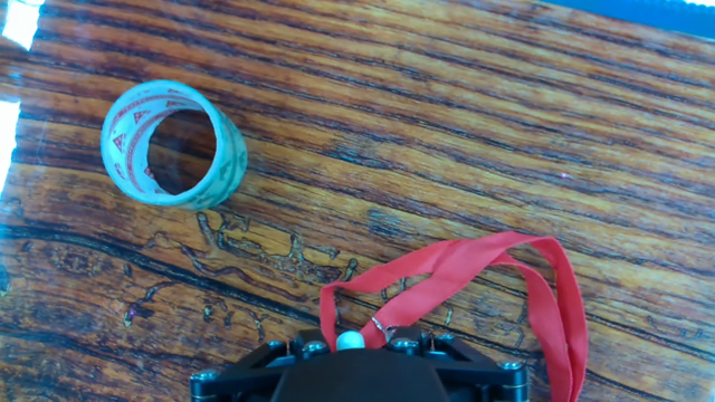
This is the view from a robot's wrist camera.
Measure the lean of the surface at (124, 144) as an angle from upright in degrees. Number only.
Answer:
0
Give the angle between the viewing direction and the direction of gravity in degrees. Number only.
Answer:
5
